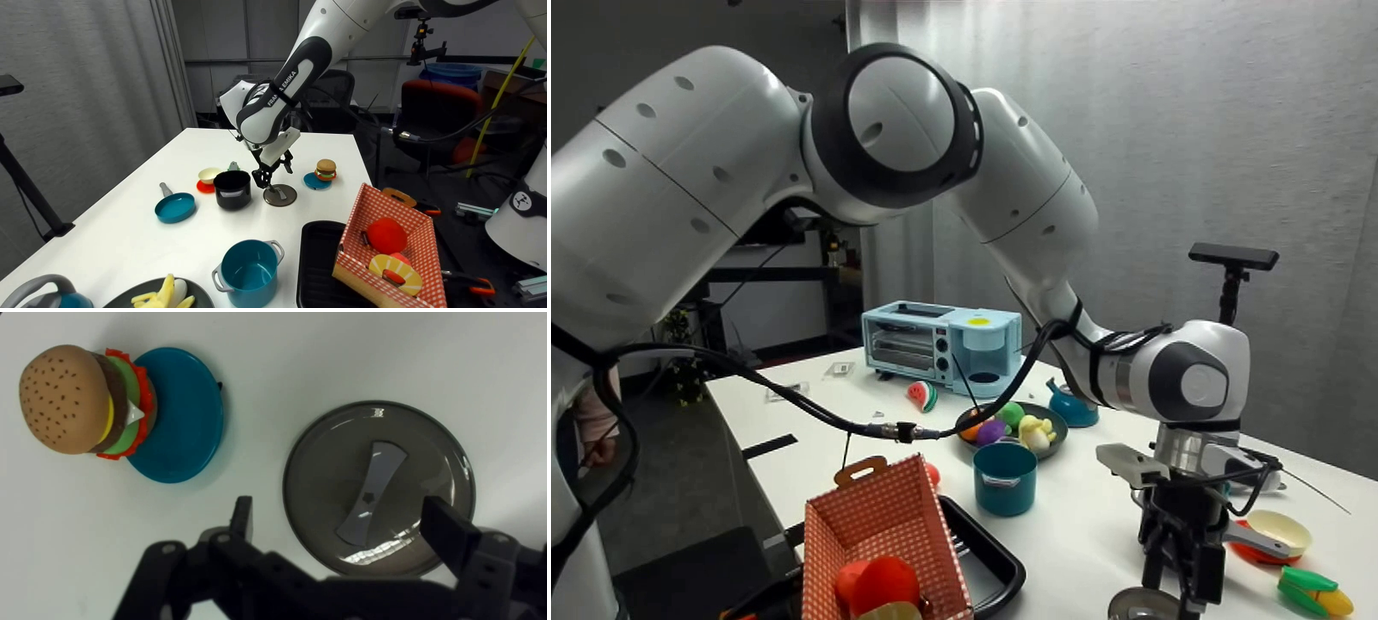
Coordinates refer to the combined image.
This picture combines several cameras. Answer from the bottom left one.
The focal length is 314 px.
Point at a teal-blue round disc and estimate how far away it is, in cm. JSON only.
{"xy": [183, 415], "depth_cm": 23.4}
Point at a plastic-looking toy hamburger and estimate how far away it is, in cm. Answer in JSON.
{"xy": [64, 399], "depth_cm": 18.1}
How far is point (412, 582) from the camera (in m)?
0.10
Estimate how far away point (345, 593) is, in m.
0.08
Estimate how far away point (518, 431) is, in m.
0.17
